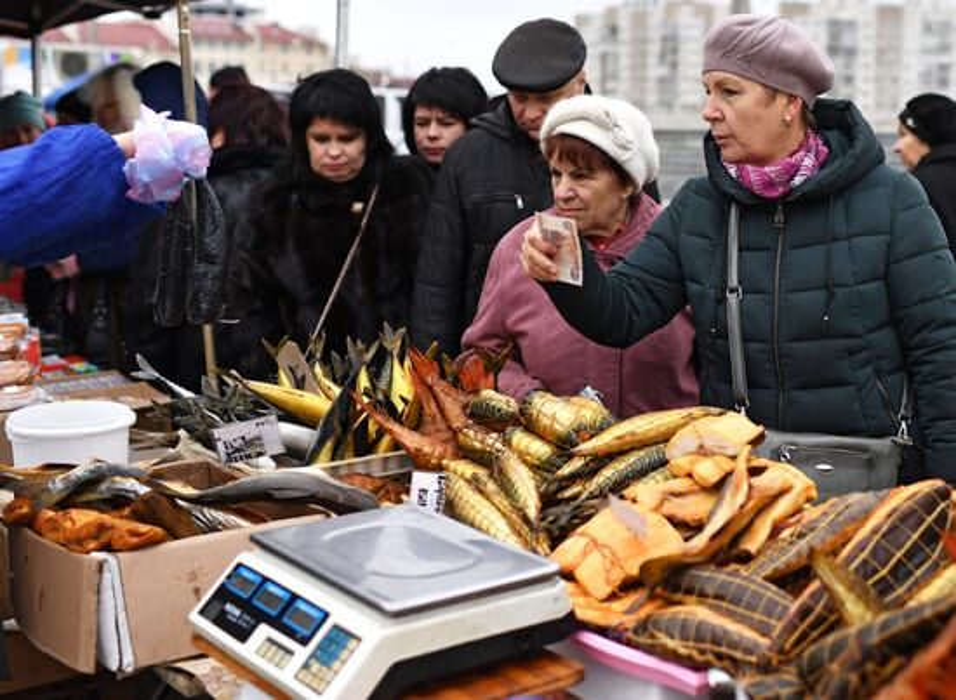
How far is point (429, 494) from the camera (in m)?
2.30
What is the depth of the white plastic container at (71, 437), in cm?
261.3
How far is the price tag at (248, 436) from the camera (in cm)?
253.3
